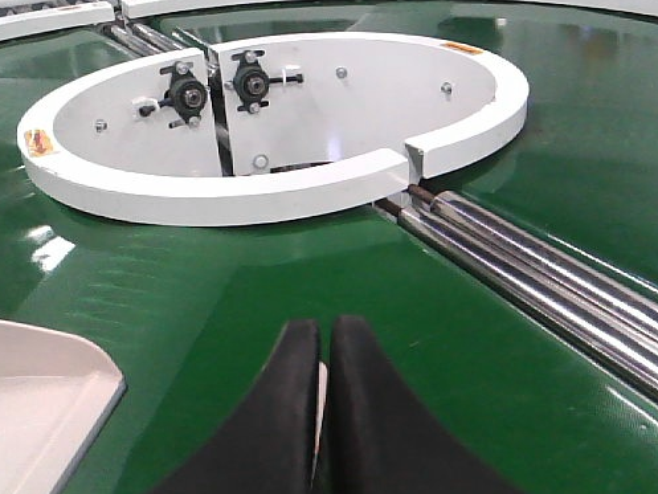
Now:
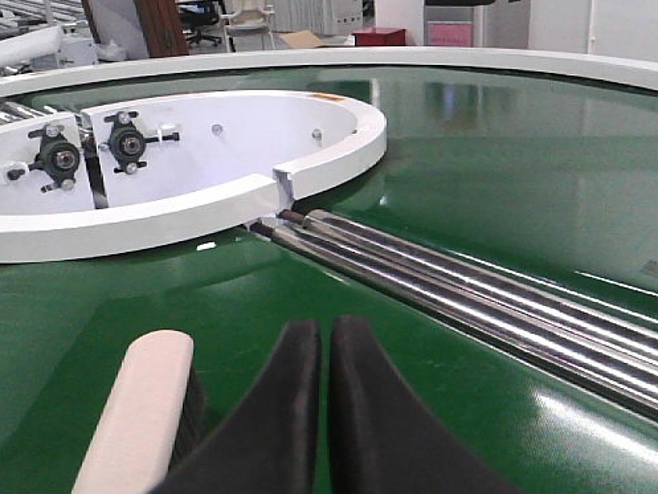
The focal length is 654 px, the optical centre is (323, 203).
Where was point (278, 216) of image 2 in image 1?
[404, 191]
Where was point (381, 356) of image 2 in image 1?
on the gripper
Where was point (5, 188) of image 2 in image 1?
[137, 124]
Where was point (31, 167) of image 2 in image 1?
[161, 104]
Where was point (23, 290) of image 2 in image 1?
[156, 256]
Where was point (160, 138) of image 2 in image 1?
[284, 79]
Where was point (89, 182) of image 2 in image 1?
[213, 118]
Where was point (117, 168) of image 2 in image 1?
[240, 107]
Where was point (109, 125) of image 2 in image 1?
[235, 63]
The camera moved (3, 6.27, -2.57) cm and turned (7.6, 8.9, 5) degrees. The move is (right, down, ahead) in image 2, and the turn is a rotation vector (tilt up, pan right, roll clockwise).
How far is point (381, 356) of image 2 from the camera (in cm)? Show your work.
Same point in image 1: it moves with the camera, so can't triangulate
Estimated depth ≈ 10.8 cm
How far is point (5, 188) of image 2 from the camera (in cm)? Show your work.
Same point in image 1: (137, 124)
Lens distortion: small
With the camera's turn undone = (137, 124) rotated by (-7.6, -8.9, -5) degrees = (20, 231)
Parallax in y = 231 - 188 = 43 px
Pixels from centre = 231 - 203 = 28 px
Depth = (focal length * move down - pixels from centre * move ahead) / parallax = (654 * 6.27 - 28 * (-2.57)) / 43 = (4100.58 - (-71.96)) / 43 = 4172.54 / 43 = 97.0 cm
